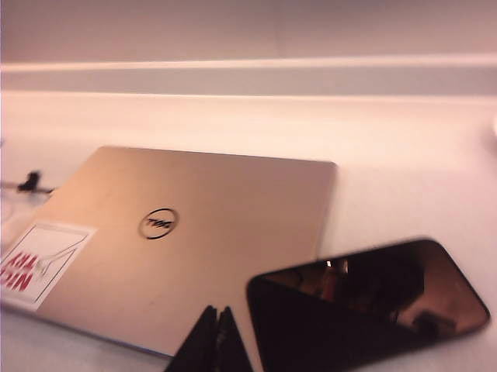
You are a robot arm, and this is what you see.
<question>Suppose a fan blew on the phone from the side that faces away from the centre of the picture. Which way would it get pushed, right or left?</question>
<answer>left</answer>
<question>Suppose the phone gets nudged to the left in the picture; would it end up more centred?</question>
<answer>yes</answer>
